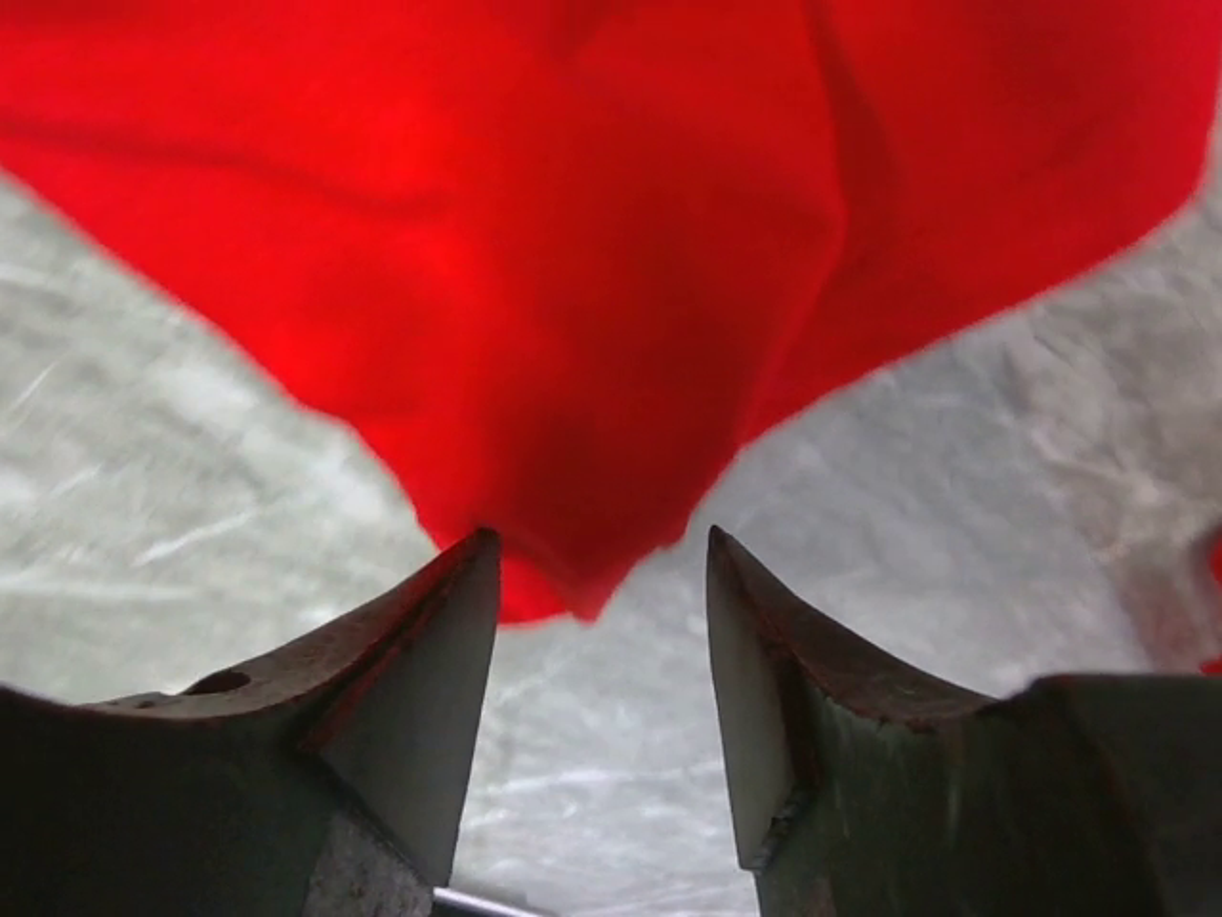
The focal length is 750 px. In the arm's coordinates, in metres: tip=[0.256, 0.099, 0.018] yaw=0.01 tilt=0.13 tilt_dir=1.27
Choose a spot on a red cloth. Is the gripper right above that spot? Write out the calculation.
Red cloth: at (558, 243)
Spot straight below the gripper: (599, 528)
Gap right in the picture ≈ -0.003 m
Gap up in the picture ≈ 0.063 m
Picture right, in the arm's axes = (cos(yaw), sin(yaw)) = (cos(0.01), sin(0.01)) = (1.000, 0.010)
Picture up, in the arm's axes = (-sin(yaw), cos(yaw)) = (-0.010, 1.000)
Move = gap right × picture right + gap up × picture up = -0.003 × (1.000, 0.010) + 0.063 × (-0.010, 1.000) = (-0.004, 0.063) m
New position = tip + move = (0.256, 0.099) + (-0.004, 0.063) = (0.252, 0.162) m
Distance to move = √((-0.004)² + 0.063²) = 0.063 m
Lined up (within 0.02 m)? 0.063 ≥ 0.02, so no
